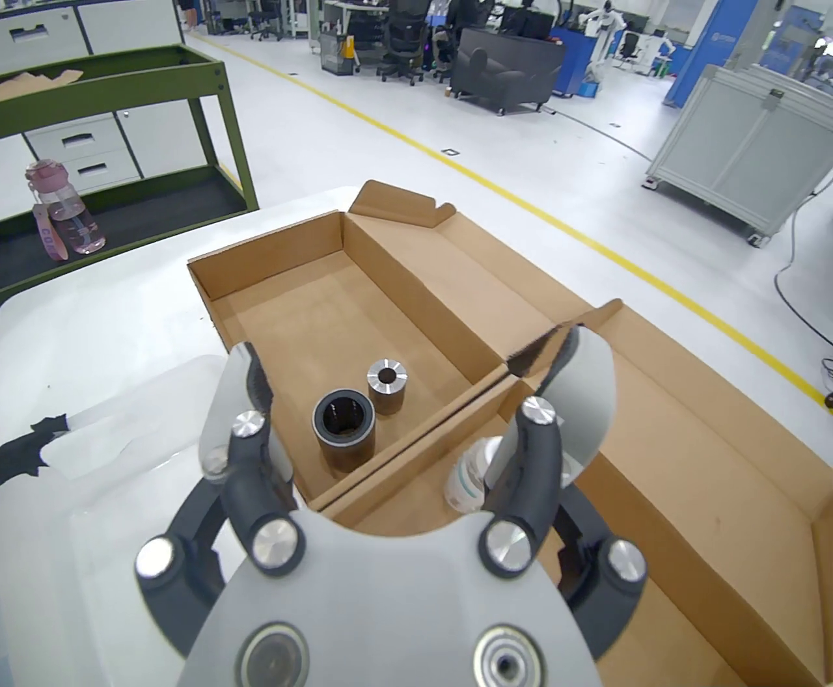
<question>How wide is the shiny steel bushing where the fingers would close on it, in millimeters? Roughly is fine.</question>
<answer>36 millimetres</answer>
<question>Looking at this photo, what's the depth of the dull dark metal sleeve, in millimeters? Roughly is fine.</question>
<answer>253 millimetres</answer>
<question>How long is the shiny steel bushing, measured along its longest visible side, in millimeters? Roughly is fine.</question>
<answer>59 millimetres</answer>
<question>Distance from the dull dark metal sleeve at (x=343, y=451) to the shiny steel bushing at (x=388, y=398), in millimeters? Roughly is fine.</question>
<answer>66 millimetres</answer>
